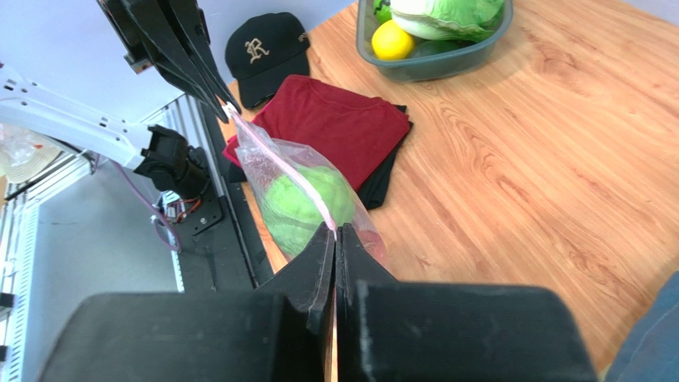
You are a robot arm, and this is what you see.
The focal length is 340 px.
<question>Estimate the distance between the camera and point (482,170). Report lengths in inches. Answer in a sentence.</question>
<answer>It's about 19.6 inches away.</answer>
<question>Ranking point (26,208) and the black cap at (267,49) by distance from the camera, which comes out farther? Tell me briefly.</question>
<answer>point (26,208)</answer>
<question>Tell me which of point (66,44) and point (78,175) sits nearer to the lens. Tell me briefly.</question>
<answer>Looks like point (66,44).</answer>
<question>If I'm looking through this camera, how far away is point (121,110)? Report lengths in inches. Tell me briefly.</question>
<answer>Roughly 32.5 inches.</answer>
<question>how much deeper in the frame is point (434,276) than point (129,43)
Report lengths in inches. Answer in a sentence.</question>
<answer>Depth difference is 6.7 inches.</answer>
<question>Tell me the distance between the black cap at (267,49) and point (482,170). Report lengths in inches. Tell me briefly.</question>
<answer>About 19.2 inches apart.</answer>
